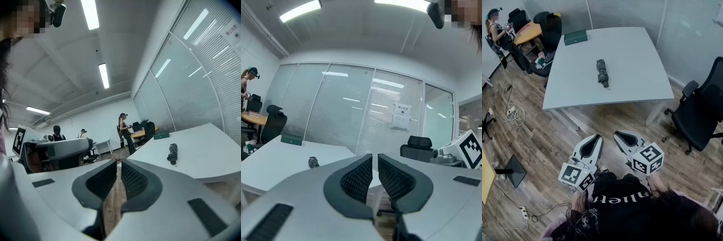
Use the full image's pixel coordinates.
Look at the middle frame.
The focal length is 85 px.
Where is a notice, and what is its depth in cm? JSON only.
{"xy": [402, 118], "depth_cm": 152.0}
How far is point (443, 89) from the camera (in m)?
1.685
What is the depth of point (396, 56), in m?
1.784
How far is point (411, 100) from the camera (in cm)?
159.0
